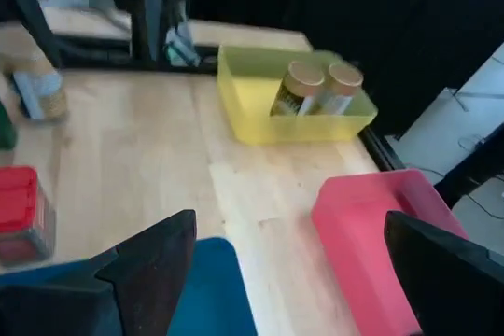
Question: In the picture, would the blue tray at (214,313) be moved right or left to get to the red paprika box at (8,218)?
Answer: left

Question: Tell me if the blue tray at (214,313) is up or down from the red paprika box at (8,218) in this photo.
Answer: down

